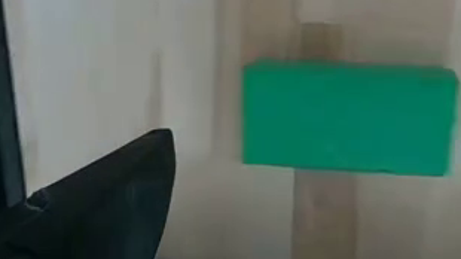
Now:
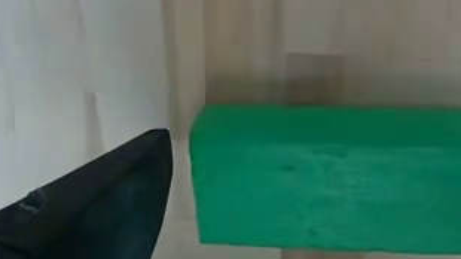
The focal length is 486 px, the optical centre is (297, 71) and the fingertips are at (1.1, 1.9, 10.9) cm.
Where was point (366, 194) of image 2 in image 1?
[368, 128]
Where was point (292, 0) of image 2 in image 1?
out of view
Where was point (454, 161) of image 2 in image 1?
[431, 106]
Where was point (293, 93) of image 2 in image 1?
[306, 51]
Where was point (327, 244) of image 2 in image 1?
[340, 166]
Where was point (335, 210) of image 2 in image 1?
[345, 139]
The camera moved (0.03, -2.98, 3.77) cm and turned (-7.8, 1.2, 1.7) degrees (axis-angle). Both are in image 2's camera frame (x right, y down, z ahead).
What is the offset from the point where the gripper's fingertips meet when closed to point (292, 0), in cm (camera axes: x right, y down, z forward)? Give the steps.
In image 1: out of view, so can't triangulate
Depth by eye ≈ 9.5 cm
Right of the camera = (x − centre x) × depth / focal length = (292 − 297) × 9.5 / 486 = -0.1 cm
Down from the camera = (y − centre y) × depth / focal length = (0 − 71) × 9.5 / 486 = -1.4 cm
From the fingertips = (right, down, depth) − fingertips = (-0.1, -1.4, 9.5) − (1.1, 1.9, 10.9) = (-1.2, -3.3, -1.4) cm
Between the fingers? no
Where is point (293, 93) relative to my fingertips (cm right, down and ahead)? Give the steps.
In image 1: (306, 51)
Lens distortion: small
Without the rotation = (306, 51) rotated by (7.8, -1.2, -1.7) degrees = (294, -16)
Shift in y = -16 − 93 = -109 px
Pixels from centre = -16 − 71 = -87 px
Depth = (focal length × move down − pixels from centre × move ahead) / shift = (486 × (-2.98) − (-87) × 3.77) / (-109) = (-1448.28 − (-327.99)) / (-109) = -1120.29 / (-109) = 10.3 cm
Right of the camera = (x − centre x) × depth / focal length = (293 − 297) × 10.3 / 486 = -0.1 cm
Down from the camera = (y − centre y) × depth / focal length = (93 − 71) × 10.3 / 486 = 0.5 cm
From the fingertips = (right, down, depth) − fingertips = (-0.1, 0.5, 10.3) − (1.1, 1.9, 10.9) = (-1.2, -1.4, -0.6) cm
Between the fingers? maybe
